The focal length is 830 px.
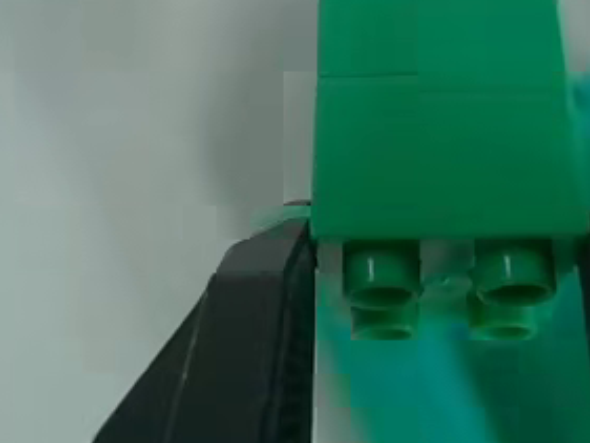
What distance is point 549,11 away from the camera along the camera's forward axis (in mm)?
98

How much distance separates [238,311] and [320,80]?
3.7cm

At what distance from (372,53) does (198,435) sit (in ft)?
0.174

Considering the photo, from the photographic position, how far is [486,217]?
0.088m

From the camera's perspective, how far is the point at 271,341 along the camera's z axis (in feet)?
0.229

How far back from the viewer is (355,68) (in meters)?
0.099

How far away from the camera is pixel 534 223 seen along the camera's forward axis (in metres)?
0.087

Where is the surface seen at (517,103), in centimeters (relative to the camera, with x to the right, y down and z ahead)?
(2.6, -1.4, 9.3)

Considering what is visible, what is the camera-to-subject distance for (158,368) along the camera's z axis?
0.071 metres

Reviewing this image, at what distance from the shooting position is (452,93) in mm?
94

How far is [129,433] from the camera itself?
0.219ft

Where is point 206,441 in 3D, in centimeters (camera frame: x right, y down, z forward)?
(-0.6, 1.6, 6.3)

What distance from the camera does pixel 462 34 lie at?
9.8 centimetres

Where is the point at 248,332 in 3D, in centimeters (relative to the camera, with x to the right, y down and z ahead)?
(-0.4, 0.9, 7.1)
